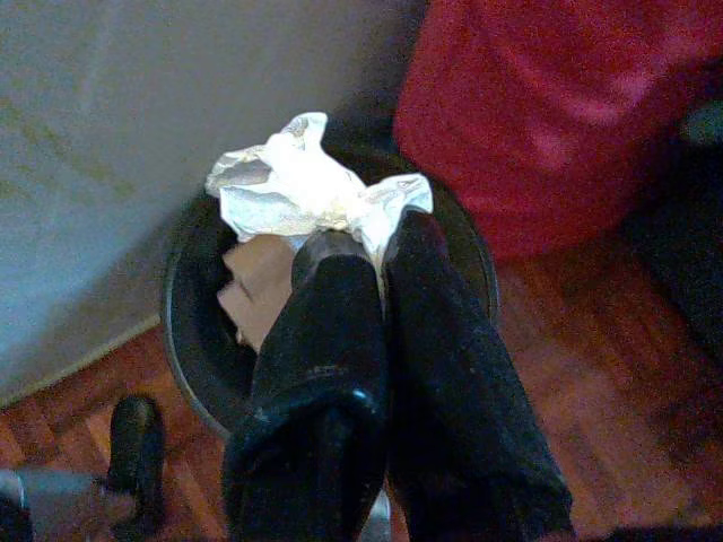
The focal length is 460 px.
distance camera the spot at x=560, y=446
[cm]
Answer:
The camera is 64.9 cm from the spot at x=560, y=446.
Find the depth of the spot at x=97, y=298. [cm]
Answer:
46.7 cm or so.
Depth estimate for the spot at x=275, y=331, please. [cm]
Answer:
That's 6.3 cm.
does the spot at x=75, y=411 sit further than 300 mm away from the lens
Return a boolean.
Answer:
True
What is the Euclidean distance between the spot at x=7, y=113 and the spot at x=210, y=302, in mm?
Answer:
Roughly 257 mm.
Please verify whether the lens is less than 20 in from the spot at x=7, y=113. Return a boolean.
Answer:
True
